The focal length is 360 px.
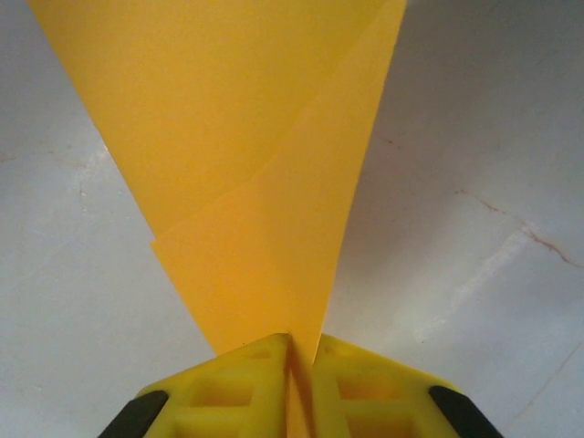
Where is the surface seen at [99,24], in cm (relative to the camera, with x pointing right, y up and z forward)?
(-5.9, 6.0, 10.9)

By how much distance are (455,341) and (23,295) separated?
0.451 feet

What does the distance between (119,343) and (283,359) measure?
0.07m

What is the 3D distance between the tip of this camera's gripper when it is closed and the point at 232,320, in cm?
2.6

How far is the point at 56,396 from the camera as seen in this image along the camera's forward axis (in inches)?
4.60

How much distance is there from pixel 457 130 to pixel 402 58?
26 mm

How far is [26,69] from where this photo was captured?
11.3 centimetres

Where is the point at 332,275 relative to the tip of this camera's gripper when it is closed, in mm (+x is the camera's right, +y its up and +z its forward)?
(10, 18, 13)

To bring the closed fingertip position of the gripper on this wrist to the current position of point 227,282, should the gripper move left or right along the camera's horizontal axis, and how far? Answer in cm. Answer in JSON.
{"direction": "left", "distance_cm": 2.1}

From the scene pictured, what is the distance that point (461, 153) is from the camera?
10.3 cm

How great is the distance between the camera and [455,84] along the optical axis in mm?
102

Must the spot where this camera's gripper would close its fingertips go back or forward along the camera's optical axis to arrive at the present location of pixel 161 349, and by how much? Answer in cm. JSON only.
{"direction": "forward", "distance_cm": 2.0}

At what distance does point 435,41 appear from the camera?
10.2 cm

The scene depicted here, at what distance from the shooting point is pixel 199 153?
4.30 inches

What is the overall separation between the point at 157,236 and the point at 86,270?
2.7cm

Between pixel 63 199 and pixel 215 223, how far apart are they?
5.1cm

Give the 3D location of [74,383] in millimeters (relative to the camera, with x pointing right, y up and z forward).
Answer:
(-71, -54, 116)

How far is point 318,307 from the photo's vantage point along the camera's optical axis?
106 mm

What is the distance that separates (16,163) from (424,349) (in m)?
0.14

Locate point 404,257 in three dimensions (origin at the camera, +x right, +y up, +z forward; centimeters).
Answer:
(3.3, -1.2, 10.6)

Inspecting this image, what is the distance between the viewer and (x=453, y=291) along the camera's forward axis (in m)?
0.10

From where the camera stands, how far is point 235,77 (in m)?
0.11
